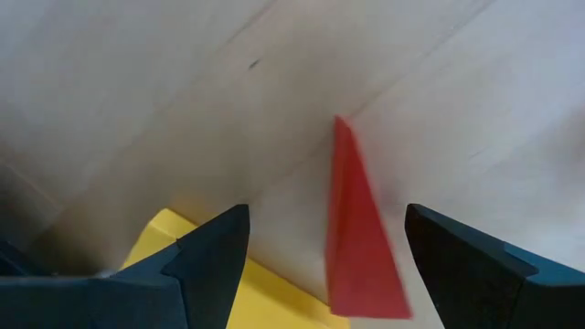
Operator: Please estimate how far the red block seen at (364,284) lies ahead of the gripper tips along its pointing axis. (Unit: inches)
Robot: 0.3 inches
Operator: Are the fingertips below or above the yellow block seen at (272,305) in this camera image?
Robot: Above
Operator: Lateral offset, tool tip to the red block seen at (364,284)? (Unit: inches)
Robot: Right: 0.8 inches
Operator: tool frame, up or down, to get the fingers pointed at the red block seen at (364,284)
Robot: Down
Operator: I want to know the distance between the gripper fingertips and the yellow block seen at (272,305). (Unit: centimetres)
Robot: 4.8 centimetres
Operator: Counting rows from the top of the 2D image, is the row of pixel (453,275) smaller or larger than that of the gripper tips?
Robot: Larger
